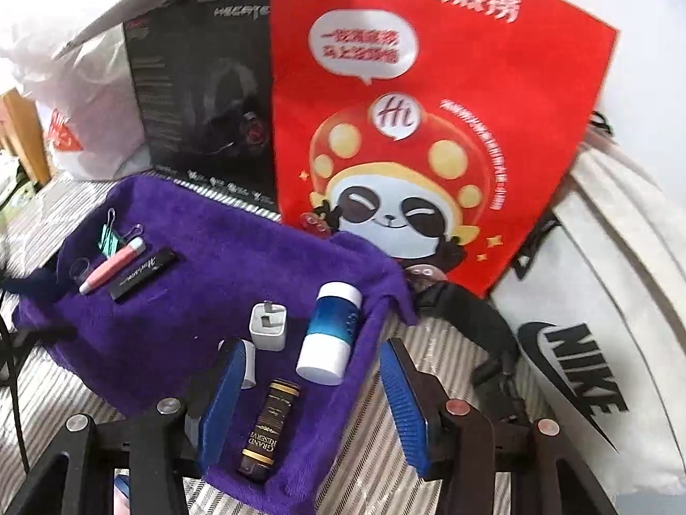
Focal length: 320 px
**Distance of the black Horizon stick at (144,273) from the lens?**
It's roughly 28.1 cm from the lens.

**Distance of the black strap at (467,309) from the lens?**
It's roughly 26.0 cm from the lens.

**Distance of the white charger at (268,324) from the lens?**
It's roughly 23.5 cm from the lens.

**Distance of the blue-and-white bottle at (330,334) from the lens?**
It's roughly 22.6 cm from the lens.

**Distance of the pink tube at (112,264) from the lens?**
It's roughly 28.7 cm from the lens.

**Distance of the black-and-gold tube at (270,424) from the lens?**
It's roughly 20.4 cm from the lens.

